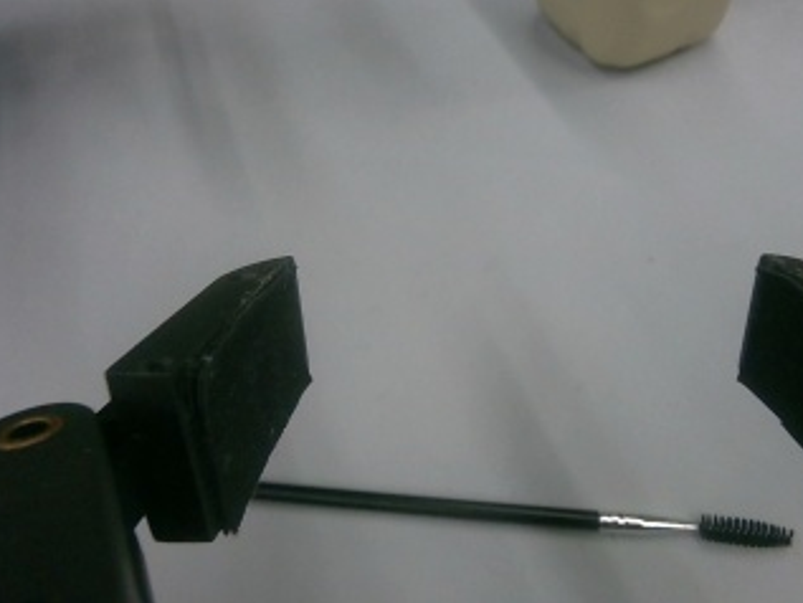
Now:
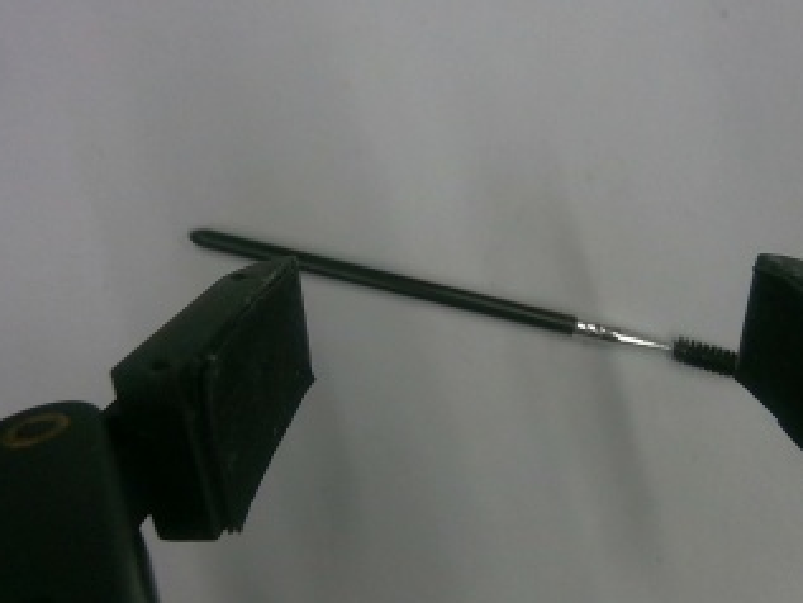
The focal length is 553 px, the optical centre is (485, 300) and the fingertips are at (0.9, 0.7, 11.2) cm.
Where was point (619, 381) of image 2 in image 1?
[646, 567]
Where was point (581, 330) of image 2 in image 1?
[605, 523]
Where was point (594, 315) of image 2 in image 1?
[616, 508]
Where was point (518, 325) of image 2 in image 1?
[539, 528]
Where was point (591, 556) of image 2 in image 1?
out of view
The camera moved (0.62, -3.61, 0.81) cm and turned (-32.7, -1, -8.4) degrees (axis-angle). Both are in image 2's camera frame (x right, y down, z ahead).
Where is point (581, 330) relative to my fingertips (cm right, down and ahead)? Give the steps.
Same point in image 1: (605, 523)
Lens distortion: small
With the camera's turn undone = (605, 523) rotated by (32.7, 1, 8.4) degrees = (598, 211)
Disparity in y = 211 - 330 = -119 px
Pixels from centre = 211 - 300 = -89 px
Depth = (focal length * move down - pixels from centre * move ahead) / disparity = (553 * (-3.61) - (-89) * 0.81) / (-119) = (-1996.33 - (-72.09)) / (-119) = -1924.24 / (-119) = 16.2 cm
Right of the camera = (x - centre x) * depth / focal length = (581 - 485) * 16.2 / 553 = 2.8 cm
Down from the camera = (y - centre y) * depth / focal length = (330 - 300) * 16.2 / 553 = 0.9 cm
From the fingertips = (right, down, depth) - fingertips = (2.8, 0.9, 16.2) - (0.9, 0.7, 11.2) = (1.9, 0.2, 5.0) cm
Would closing now pinch that exact spot? no
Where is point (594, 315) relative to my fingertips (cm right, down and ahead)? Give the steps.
Same point in image 1: (616, 508)
Lens distortion: small
With the camera's turn undone = (616, 508) rotated by (32.7, 1, 8.4) degrees = (612, 200)
Disparity in y = 200 - 315 = -115 px
Pixels from centre = 200 - 300 = -100 px
Depth = (focal length * move down - pixels from centre * move ahead) / disparity = (553 * (-3.61) - (-100) * 0.81) / (-115) = (-1996.33 - (-81)) / (-115) = -1915.33 / (-115) = 16.7 cm
Right of the camera = (x - centre x) * depth / focal length = (594 - 485) * 16.7 / 553 = 3.3 cm
Down from the camera = (y - centre y) * depth / focal length = (315 - 300) * 16.7 / 553 = 0.5 cm
From the fingertips = (right, down, depth) - fingertips = (3.3, 0.5, 16.7) - (0.9, 0.7, 11.2) = (2.4, -0.2, 5.5) cm
Would closing now pinch that exact spot? no
